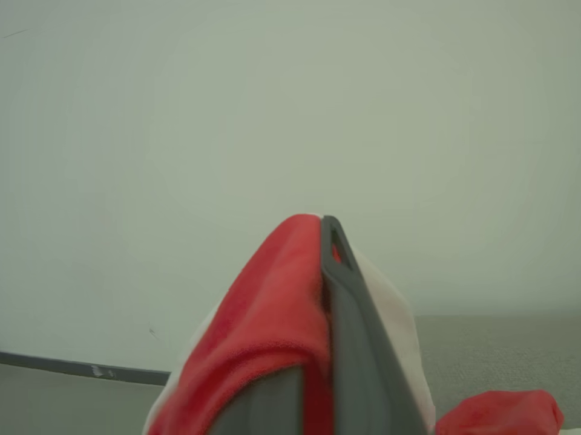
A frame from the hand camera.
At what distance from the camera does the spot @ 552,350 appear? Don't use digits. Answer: Thirty-four centimetres
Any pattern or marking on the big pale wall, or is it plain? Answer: It's mostly plain, with only a few faint marks.
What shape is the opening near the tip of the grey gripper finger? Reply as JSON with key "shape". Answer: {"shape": "triangular"}
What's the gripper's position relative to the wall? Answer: The gripper is in front of the pale wall.
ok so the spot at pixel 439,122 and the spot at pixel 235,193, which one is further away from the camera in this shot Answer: The spot at pixel 235,193
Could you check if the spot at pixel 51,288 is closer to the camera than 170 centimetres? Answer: Yes
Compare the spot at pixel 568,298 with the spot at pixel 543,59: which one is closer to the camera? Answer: The spot at pixel 543,59
